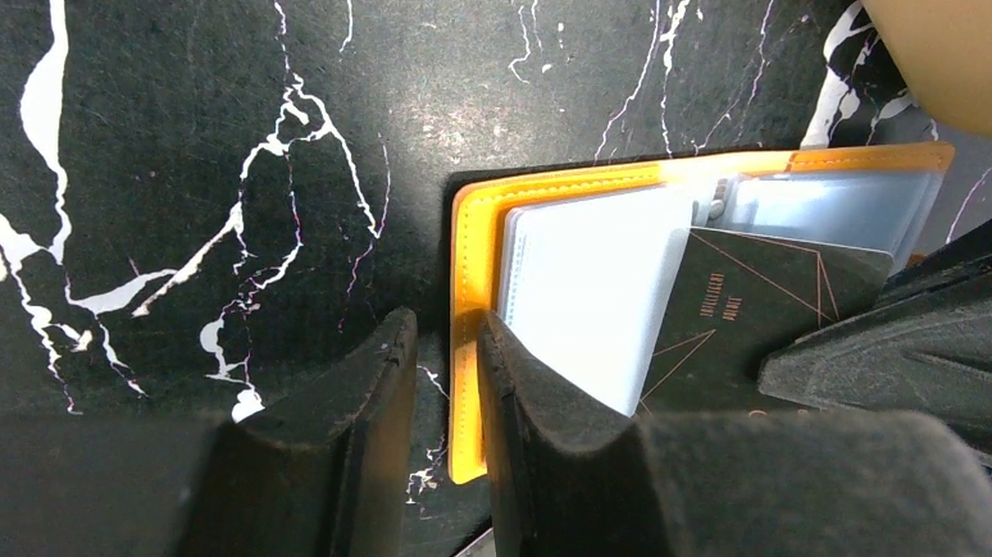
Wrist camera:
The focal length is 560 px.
### In the direction the fingers point, how far is the dark card ahead of the jaws? Reply in plain English.
Something like 0.8 cm.

### teleop check: sideways distance from claw to the dark card? Reply in plain English.
My estimate is 8.9 cm right.

